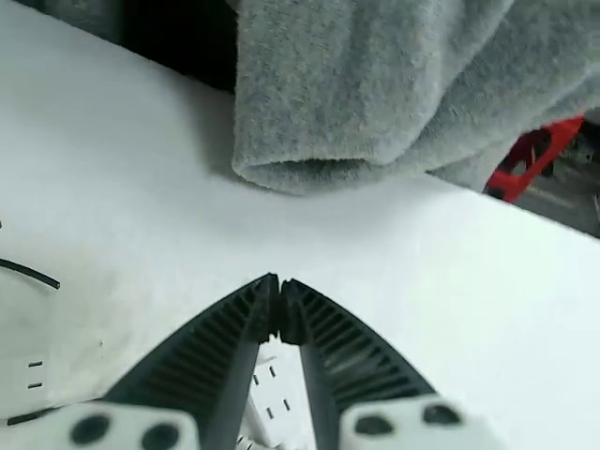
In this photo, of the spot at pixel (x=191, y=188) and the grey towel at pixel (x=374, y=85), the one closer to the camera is the grey towel at pixel (x=374, y=85).
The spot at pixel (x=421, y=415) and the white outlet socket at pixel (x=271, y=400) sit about 20.2 cm from each other.
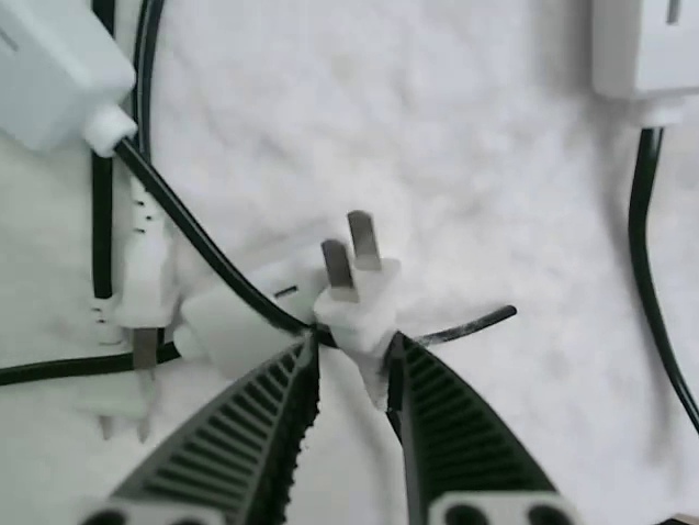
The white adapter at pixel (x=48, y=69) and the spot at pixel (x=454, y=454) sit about 12.5 cm from each other.
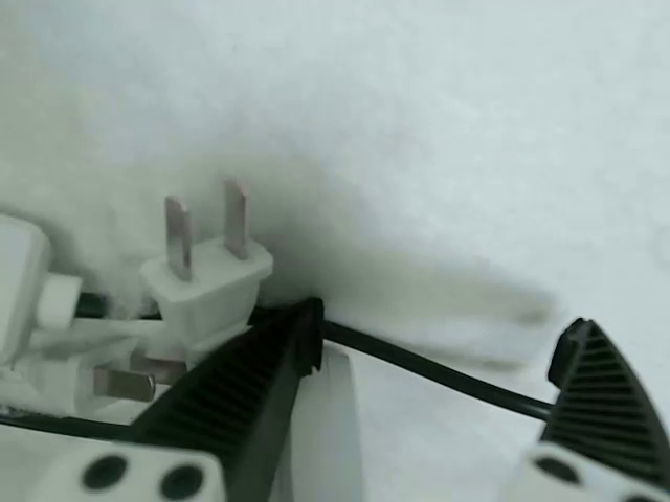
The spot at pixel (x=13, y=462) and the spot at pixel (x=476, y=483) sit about 17.9 cm from each other.
